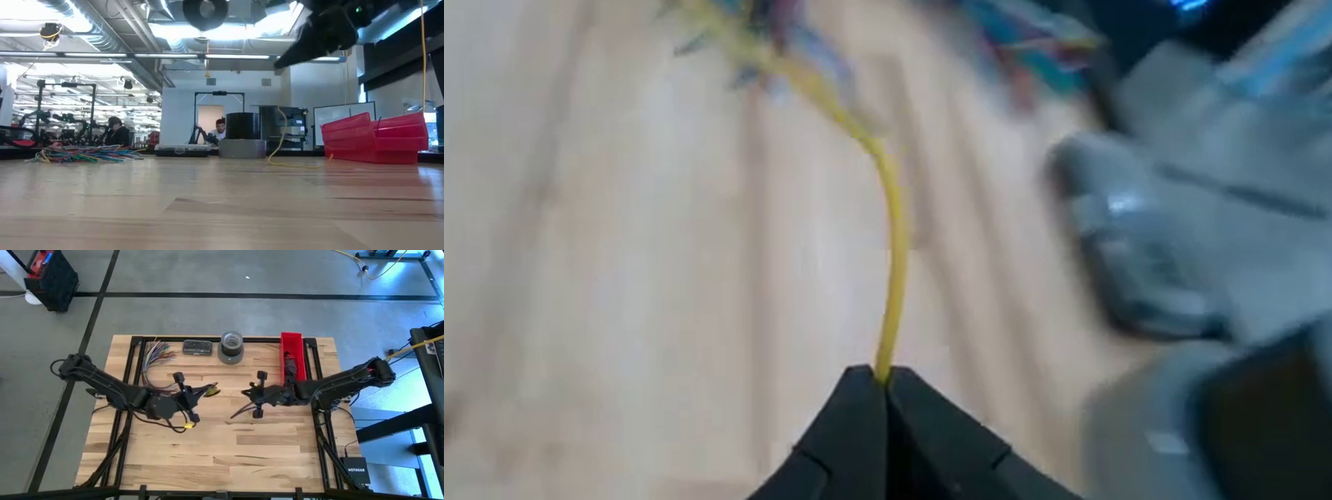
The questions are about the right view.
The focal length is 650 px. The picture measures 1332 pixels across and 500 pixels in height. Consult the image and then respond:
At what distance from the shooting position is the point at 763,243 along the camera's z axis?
0.327m

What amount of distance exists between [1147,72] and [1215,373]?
257.7cm

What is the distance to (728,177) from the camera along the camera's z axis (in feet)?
1.121

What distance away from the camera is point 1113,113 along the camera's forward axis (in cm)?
55.0

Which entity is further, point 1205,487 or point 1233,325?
point 1233,325

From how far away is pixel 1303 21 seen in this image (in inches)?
111.54

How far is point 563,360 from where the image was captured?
0.801 feet

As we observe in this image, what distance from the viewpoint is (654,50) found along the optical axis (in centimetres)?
37.1

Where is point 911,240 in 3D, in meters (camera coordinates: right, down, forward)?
(0.012, -0.005, 0.380)

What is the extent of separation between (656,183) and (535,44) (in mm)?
105

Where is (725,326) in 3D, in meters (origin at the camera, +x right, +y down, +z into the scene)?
(-0.074, 0.035, 0.289)

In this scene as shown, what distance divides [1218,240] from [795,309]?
7.063 ft

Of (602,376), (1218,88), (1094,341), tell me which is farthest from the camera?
(1218,88)

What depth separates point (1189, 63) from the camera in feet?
9.552

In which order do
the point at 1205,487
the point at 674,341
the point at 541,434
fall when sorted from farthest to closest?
the point at 1205,487, the point at 674,341, the point at 541,434

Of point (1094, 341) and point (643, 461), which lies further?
point (1094, 341)

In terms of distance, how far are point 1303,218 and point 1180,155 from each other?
558 mm

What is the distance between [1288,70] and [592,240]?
3.626 m

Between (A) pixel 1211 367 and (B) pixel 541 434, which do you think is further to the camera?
(A) pixel 1211 367

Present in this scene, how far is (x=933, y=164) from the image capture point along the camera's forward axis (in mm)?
430

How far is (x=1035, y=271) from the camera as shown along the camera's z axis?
417mm

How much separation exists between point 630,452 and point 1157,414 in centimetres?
24.0

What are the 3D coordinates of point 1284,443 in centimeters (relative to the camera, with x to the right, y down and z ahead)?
(16.3, 8.0, 28.1)
